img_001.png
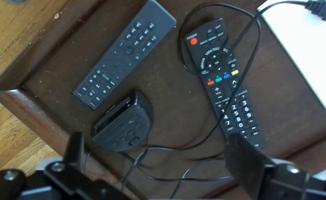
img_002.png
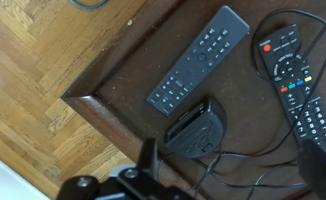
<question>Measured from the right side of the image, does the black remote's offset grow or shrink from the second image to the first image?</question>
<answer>Grow</answer>
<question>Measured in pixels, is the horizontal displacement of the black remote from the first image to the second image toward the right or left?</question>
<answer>Right</answer>
